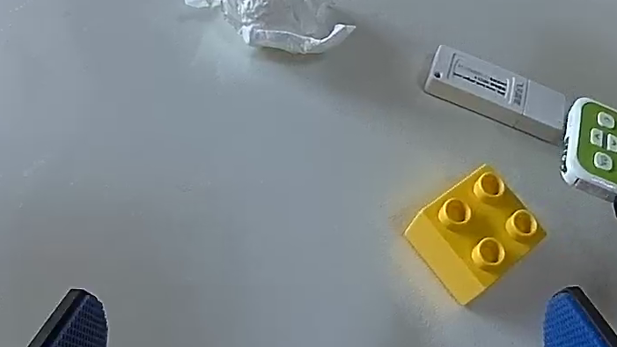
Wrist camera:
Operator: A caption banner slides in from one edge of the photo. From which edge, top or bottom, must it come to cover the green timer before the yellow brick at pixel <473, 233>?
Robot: top
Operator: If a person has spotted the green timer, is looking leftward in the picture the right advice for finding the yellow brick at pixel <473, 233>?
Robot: yes
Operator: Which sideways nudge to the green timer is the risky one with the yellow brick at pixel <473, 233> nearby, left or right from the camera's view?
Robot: left
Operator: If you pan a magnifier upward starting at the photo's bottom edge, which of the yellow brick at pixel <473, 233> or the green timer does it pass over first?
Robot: the yellow brick
